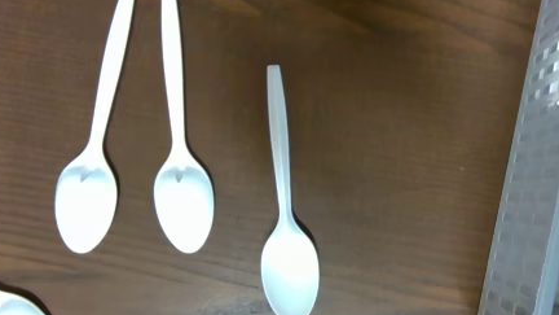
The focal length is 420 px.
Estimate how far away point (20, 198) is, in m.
0.264
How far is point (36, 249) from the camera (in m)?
0.267
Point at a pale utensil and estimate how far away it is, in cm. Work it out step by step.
Pixel: (87, 184)
Edges: (78, 251), (110, 27)
Apparent size = sqrt((110 - 78)**2 + (251 - 27)**2) = 226 px
Actual size ~ 14.5 cm
Depth = focal length * actual size / apparent size = 420 * 14.5 / 226 = 26.9 cm
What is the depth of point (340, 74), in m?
0.282
